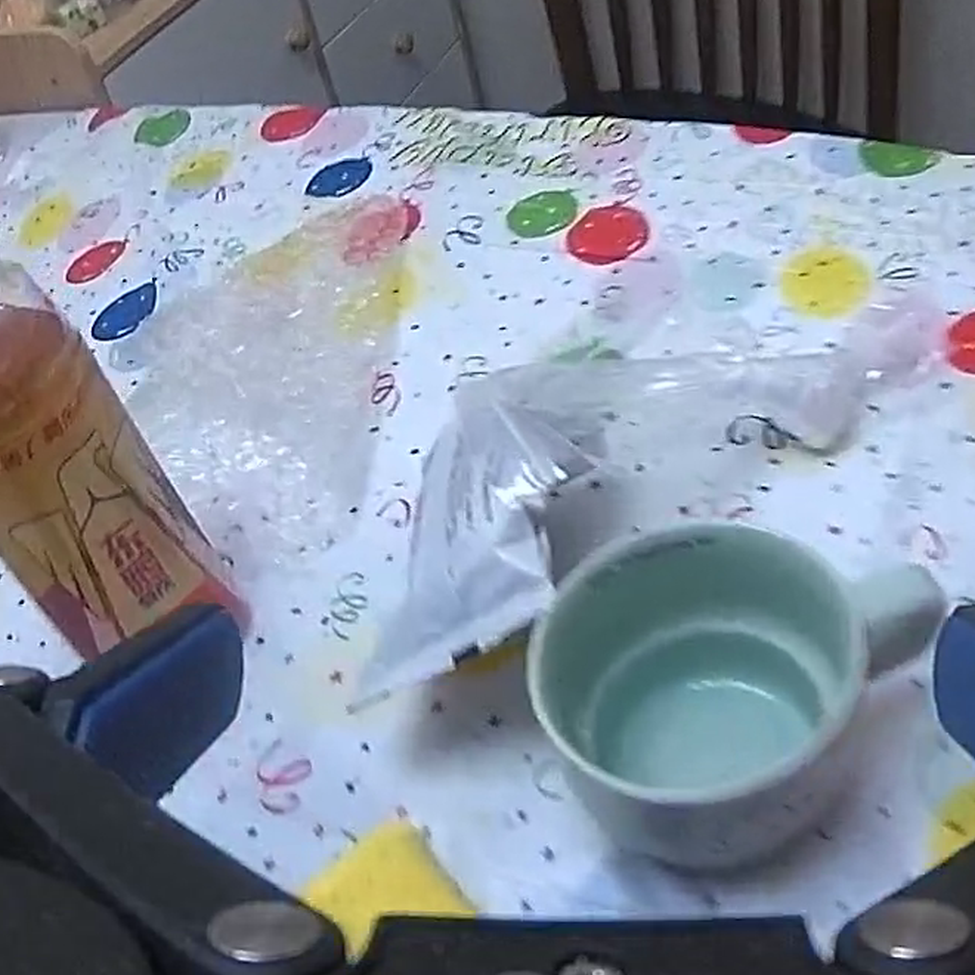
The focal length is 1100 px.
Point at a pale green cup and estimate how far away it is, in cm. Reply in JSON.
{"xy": [703, 666], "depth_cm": 34.0}
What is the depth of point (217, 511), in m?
0.443
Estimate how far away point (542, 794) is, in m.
0.333
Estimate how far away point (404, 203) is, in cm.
59.6
